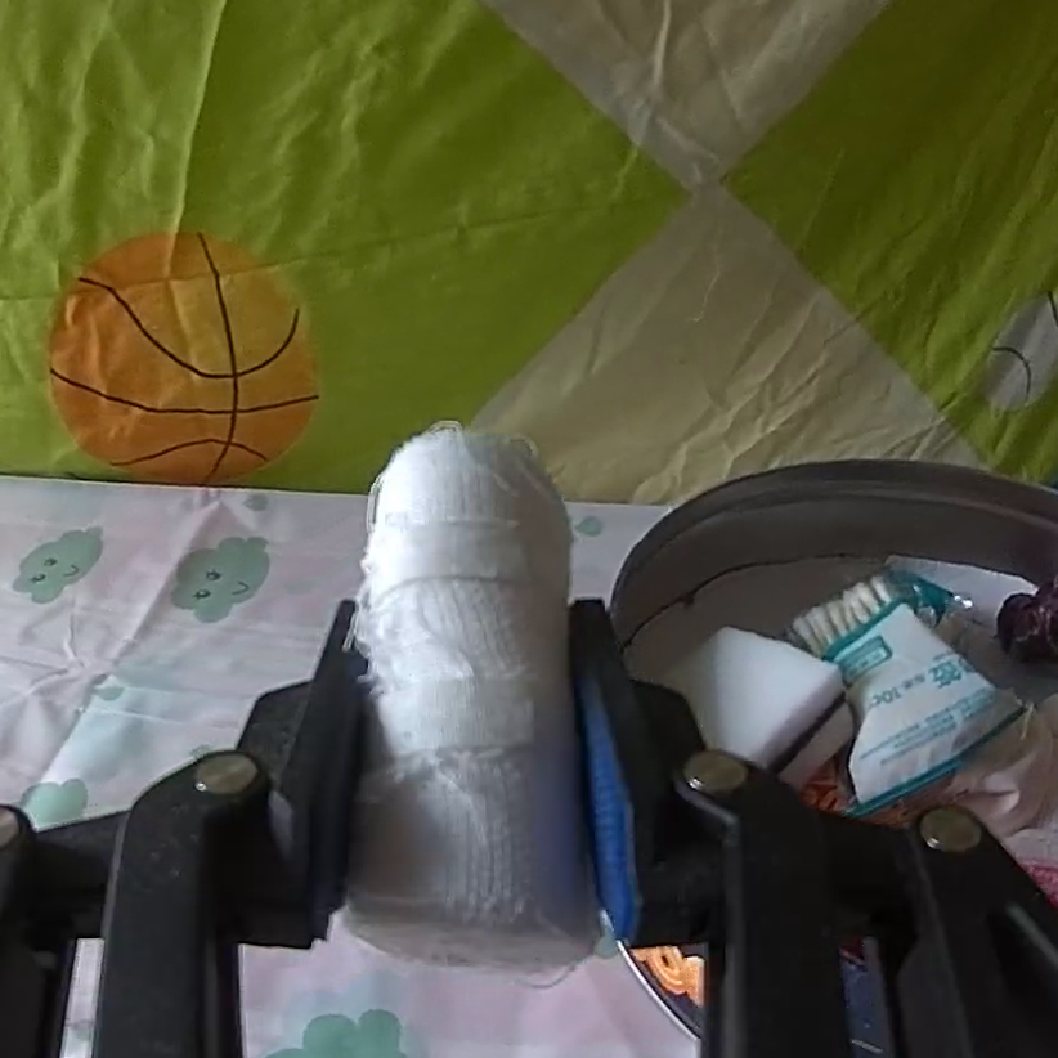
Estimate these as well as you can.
**Question:** If a hand at the photo's centre retreats from the round metal tray at <816, 524>, does it go right or left?
**Answer:** Left.

**Question:** After a horizontal flip (left swapped with right), which half of the image would the part of the round metal tray at <816, 524> be in, left or right?
**Answer:** Left.

